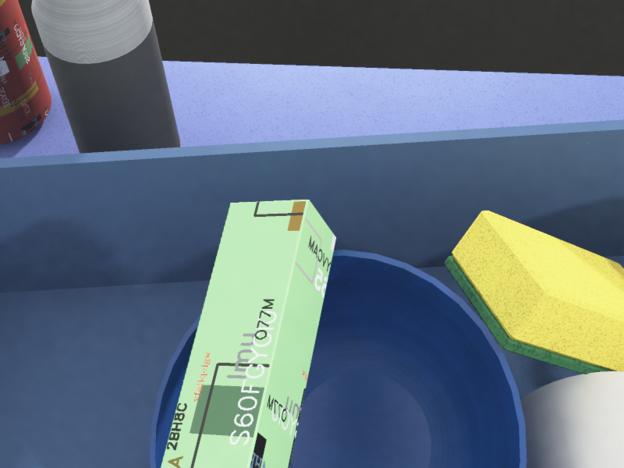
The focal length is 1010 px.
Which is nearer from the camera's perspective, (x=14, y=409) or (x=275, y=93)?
(x=14, y=409)

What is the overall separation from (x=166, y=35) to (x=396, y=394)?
0.683 meters

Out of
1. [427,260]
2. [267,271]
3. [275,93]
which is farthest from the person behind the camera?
[275,93]

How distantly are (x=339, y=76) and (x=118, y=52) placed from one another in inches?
8.52

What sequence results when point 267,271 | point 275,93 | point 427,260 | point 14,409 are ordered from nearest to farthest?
point 267,271 < point 14,409 < point 427,260 < point 275,93

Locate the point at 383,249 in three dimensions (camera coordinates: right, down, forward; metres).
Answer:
(0.045, 0.010, 0.635)

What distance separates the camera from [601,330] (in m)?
0.483

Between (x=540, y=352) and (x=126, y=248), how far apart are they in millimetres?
270

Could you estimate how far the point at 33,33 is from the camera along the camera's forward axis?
114.2 cm

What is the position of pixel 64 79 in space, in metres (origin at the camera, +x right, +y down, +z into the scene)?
(-0.152, -0.095, 0.623)

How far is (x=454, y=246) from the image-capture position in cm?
63.4

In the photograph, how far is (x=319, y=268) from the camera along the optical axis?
19.53 inches

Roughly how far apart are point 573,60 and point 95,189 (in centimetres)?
66.7

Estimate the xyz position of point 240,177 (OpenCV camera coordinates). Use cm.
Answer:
(-4.1, -3.2, 57.7)

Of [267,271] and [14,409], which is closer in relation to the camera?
[267,271]

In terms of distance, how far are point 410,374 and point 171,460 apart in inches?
6.18

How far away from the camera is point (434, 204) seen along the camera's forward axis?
1.975 ft

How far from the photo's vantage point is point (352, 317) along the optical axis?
55.0 cm

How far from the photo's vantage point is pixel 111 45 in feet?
1.962

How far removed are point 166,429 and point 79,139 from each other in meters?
0.230

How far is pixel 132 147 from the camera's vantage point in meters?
0.664

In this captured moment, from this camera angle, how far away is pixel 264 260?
477 millimetres
